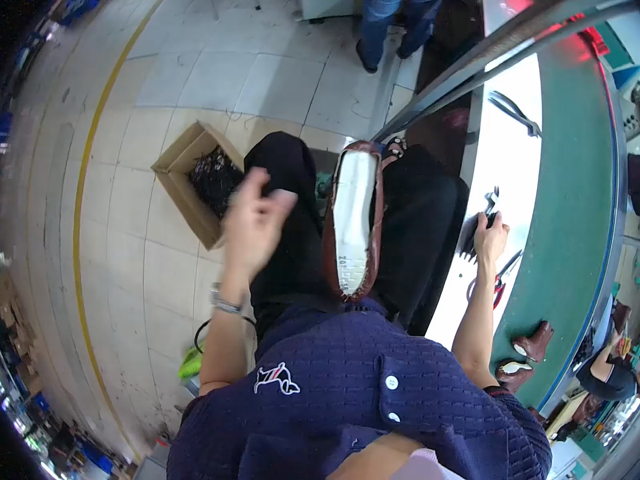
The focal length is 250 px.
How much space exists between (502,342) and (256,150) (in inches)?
32.33

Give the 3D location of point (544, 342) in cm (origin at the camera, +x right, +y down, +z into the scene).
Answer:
(72.8, 33.9, 49.4)

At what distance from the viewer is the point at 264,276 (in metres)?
0.503

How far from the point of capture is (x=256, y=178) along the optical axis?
32.2cm

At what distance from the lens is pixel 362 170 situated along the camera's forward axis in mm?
327

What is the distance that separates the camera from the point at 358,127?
1.165 metres

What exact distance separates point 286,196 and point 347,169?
93 millimetres

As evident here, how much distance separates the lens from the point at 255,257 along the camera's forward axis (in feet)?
0.982

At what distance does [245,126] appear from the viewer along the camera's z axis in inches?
44.41

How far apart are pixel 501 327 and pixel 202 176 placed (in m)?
1.367

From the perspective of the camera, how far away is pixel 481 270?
38.5cm

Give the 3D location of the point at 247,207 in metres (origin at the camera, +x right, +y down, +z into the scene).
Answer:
(-0.093, -0.041, 0.303)

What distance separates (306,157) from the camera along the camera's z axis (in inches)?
18.76

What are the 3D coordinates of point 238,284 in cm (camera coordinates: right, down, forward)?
(-10.5, 5.6, 30.0)

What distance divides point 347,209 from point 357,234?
38 mm

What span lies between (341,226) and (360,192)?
2.12 inches

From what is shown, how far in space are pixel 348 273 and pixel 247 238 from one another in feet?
0.492

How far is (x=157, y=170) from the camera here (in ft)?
2.575
